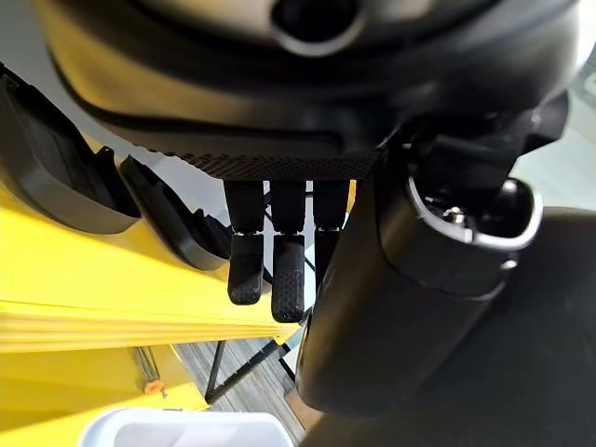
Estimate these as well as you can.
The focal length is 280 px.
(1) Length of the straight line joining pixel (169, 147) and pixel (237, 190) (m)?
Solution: Estimated: 0.062 metres.
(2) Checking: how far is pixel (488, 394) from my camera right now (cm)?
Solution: The camera is 6.6 centimetres from pixel (488, 394).
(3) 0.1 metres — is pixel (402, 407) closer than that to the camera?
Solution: Yes.
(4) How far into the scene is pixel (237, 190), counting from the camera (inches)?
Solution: Pixel (237, 190) sits about 5.0 inches away.
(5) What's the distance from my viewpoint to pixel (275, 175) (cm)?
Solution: Around 9.0 centimetres.
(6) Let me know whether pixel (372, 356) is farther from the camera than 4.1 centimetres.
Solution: Yes.
